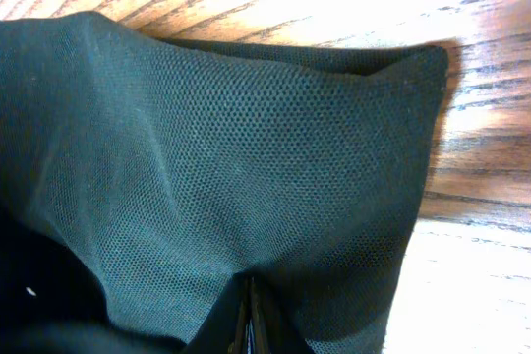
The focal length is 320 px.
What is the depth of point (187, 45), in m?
0.112
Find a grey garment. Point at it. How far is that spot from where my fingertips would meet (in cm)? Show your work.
Where the fingertips would meet: pixel (247, 292), depth ≈ 9.5 cm
Grey garment: pixel (207, 166), depth ≈ 8.5 cm
Forward = object depth - fingertip depth = 8.5 - 9.5 = -1.0 cm
Right of the fingertips ≈ -1.0 cm
Down from the fingertips ≈ -3.7 cm
Straight-line distance = sqrt(forward^2 + right^2 + down^2) = sqrt((-1.0)^2 + (-1.0)^2 + (-3.7)^2) = 4.0 cm
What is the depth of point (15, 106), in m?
0.131
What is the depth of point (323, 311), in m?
0.092
